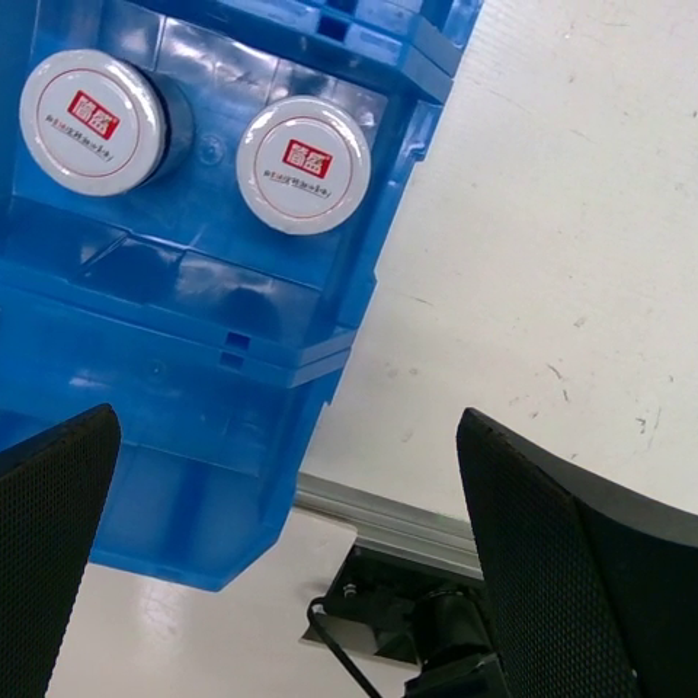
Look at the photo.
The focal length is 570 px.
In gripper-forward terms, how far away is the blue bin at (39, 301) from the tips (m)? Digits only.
0.106
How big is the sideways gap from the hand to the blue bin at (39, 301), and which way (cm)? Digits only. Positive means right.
-12.1
